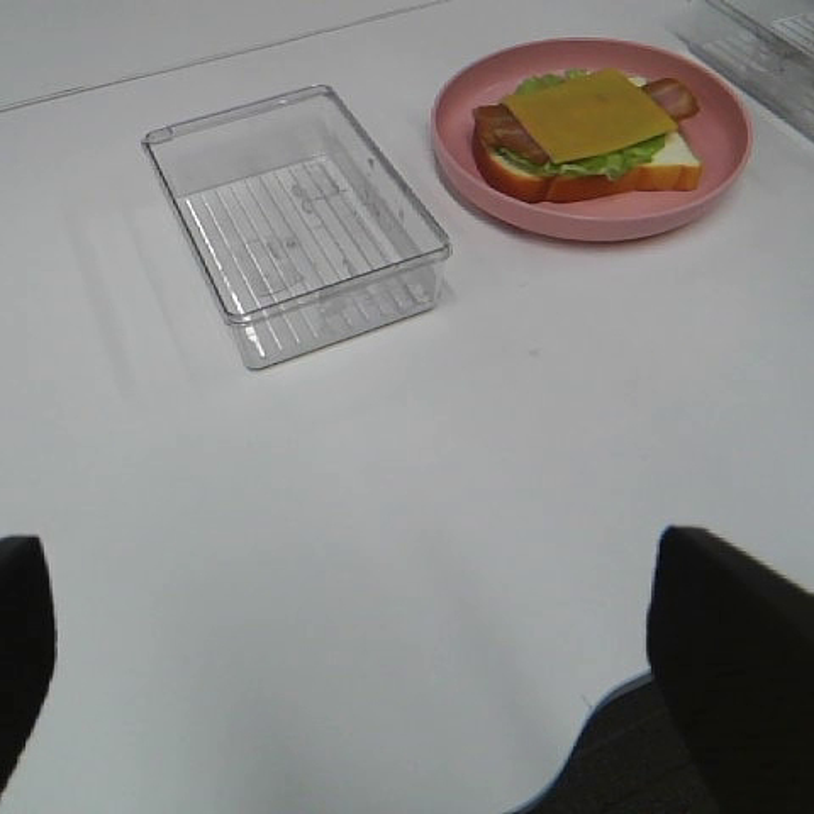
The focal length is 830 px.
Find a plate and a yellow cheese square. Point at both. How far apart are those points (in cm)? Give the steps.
Plate: at (719, 131), depth ≈ 57.1 cm
Yellow cheese square: at (592, 114), depth ≈ 56.2 cm
Difference across the image ≈ 8.9 cm
Depth difference = 57.1 − 56.2 = 0.9 cm
Distance = √(difference across the image² + depth difference²) = √(8.9² + 0.9²) = 8.9 cm
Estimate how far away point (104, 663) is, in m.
0.37
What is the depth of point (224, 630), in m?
0.37
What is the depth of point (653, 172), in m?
0.54
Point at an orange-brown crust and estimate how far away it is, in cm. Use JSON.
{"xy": [648, 177], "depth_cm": 54.5}
